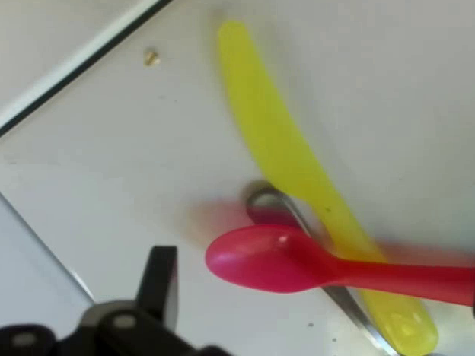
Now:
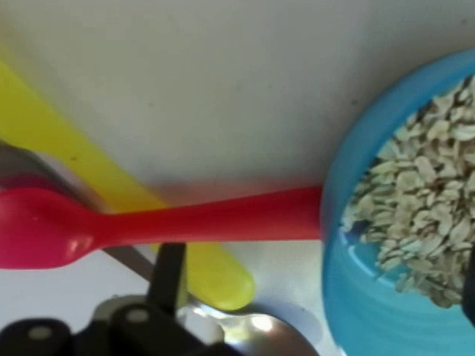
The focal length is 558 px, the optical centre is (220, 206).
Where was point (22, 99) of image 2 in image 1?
[299, 156]
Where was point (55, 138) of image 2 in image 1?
[314, 191]
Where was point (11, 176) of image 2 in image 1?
[269, 213]
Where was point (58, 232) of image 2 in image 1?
[298, 266]
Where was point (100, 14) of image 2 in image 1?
[385, 104]
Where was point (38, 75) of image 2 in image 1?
[317, 140]
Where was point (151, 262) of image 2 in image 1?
[354, 304]
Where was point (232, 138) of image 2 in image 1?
[458, 217]
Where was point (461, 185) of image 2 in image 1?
out of view
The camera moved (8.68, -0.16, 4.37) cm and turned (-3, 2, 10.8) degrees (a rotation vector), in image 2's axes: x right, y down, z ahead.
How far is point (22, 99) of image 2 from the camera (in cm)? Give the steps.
Same point in image 1: (299, 156)
Lens distortion: small
With the camera's turn undone = (299, 156) rotated by (3, -2, -10.8) degrees = (266, 115)
Parallax in x = 266 - 22 = 244 px
Pixels from centre = 266 - 220 = 46 px
Depth = (focal length * move right - pixels from centre * move ahead) / parallax = (558 * 8.68 - 46 * 4.37) / 244 = (4843.44 - 201.02) / 244 = 4642.42 / 244 = 19.0 cm
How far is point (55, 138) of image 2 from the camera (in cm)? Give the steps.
Same point in image 1: (314, 191)
Lens distortion: small
With the camera's turn undone = (314, 191) rotated by (3, -2, -10.8) degrees = (287, 146)
Parallax in x = 287 - 55 = 232 px
Pixels from centre = 287 - 220 = 67 px
Depth = (focal length * move right - pixels from centre * move ahead) / parallax = (558 * 8.68 - 67 * 4.37) / 232 = (4843.44 - 292.79) / 232 = 4550.65 / 232 = 19.6 cm
